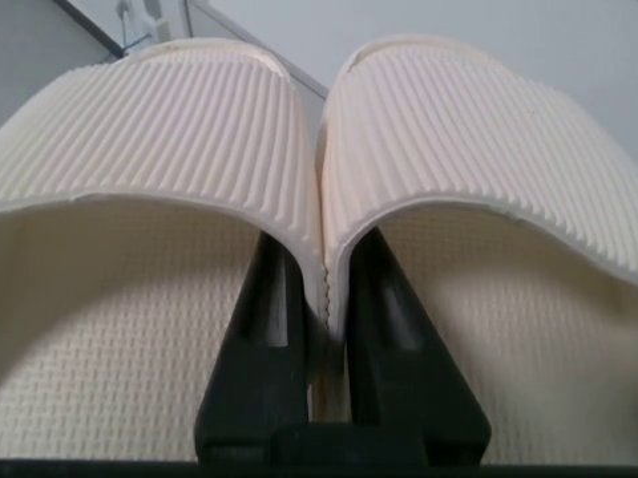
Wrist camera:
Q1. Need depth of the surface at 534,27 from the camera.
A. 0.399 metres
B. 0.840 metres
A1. A

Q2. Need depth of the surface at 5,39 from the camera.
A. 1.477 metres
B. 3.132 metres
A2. A

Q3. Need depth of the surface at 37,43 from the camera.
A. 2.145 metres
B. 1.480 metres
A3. B

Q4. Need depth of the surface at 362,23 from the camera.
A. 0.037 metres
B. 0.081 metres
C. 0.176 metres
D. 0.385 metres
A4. D

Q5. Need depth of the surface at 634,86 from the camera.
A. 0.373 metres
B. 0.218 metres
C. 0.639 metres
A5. A

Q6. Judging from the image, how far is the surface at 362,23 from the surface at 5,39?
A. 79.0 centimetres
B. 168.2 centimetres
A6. B

